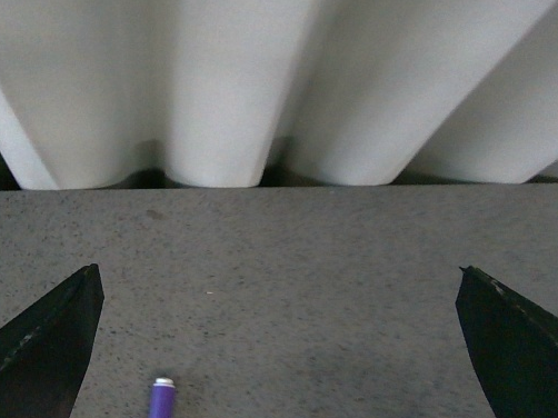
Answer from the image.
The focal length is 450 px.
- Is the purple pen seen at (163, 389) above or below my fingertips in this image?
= below
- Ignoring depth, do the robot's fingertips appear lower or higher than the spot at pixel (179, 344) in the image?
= higher
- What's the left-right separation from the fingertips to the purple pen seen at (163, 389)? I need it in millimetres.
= left: 61
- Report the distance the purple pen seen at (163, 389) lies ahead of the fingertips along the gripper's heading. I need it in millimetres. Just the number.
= 129
